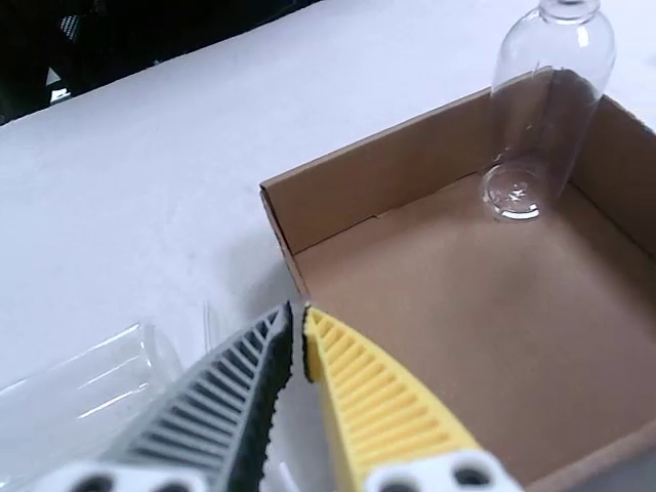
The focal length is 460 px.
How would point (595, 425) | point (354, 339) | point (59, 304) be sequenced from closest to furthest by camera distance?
point (354, 339) < point (595, 425) < point (59, 304)

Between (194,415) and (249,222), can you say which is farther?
(249,222)

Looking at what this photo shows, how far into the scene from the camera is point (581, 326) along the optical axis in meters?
0.229

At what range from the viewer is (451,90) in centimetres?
33.7

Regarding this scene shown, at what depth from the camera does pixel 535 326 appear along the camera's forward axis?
23.2cm

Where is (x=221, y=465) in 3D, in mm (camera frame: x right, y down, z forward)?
(-16, 39, 81)

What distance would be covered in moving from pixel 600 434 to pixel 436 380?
0.232 ft

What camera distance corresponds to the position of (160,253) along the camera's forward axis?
293 mm

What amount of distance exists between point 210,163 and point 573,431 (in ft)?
0.882

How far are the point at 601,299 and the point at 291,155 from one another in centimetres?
20.5

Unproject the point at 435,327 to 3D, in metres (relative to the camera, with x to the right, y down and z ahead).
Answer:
(0.060, 0.044, 0.239)

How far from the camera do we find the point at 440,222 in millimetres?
274

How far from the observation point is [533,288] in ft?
0.798

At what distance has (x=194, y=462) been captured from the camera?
0.265 feet

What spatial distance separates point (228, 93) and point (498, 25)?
0.735 ft

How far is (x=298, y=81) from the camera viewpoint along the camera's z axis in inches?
14.73

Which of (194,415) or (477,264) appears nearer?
(194,415)

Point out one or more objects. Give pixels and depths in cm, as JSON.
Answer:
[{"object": "box wall", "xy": [379, 186], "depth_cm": 26.3}]
